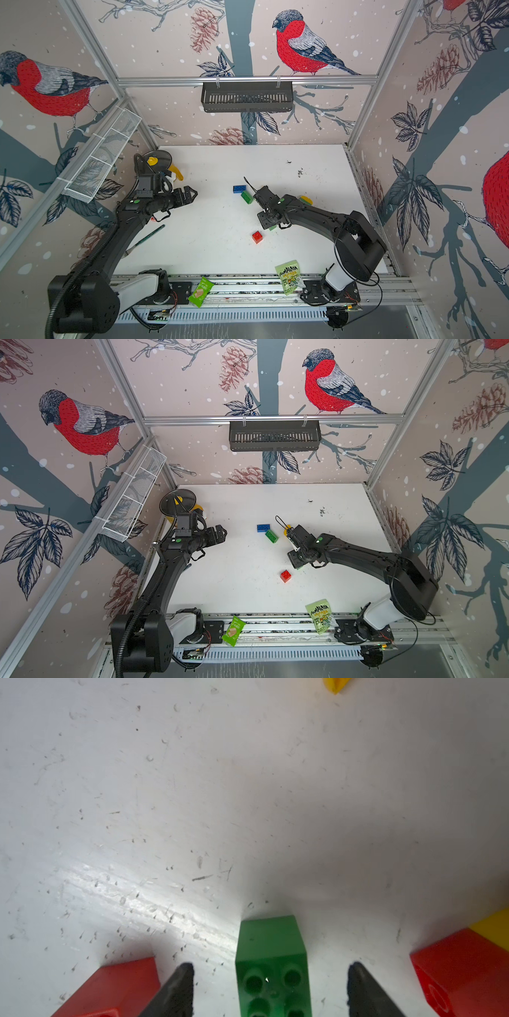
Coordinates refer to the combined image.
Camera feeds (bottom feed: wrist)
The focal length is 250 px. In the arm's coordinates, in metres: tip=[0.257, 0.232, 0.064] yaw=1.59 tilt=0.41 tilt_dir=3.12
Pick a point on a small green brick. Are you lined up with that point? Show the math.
Small green brick: pixel (271, 949)
Where the gripper would land: (272, 953)
Error right in the image ≈ 0.000 m
Error up in the image ≈ 0.000 m
Image right, in the arm's axes = (cos(yaw), sin(yaw)) = (cos(1.59), sin(1.59)) = (-0.019, 1.000)
Image up, in the arm's axes = (-sin(yaw), cos(yaw)) = (-1.000, -0.019)
Move = error right · image right + error up · image up = 0.000 · (-0.019, 1.000) + 0.000 · (-1.000, -0.019) = (0.000, 0.000) m
Target = tip + move = (0.257, 0.232) + (0.000, 0.000) = (0.257, 0.232) m
Distance to move = √(0.000² + 0.000²) = 0.000 m
Lined up (within 0.02 m)? 0.000 < 0.02, so yes
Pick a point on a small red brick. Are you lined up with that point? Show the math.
Small red brick: pixel (107, 999)
Where the gripper would land: (272, 953)
Error right in the image ≈ -0.074 m
Error up in the image ≈ -0.022 m
Image right, in the arm's axes = (cos(yaw), sin(yaw)) = (cos(1.59), sin(1.59)) = (-0.019, 1.000)
Image up, in the arm's axes = (-sin(yaw), cos(yaw)) = (-1.000, -0.019)
Move = error right · image right + error up · image up = -0.074 · (-0.019, 1.000) + (-0.022) · (-1.000, -0.019) = (0.023, -0.074) m
Target = tip + move = (0.257, 0.232) + (0.023, -0.074) = (0.280, 0.158) m
Distance to move = √(0.023² + (-0.074)²) = 0.077 m
Lined up (within 0.02 m)? 0.077 ≥ 0.02, so no
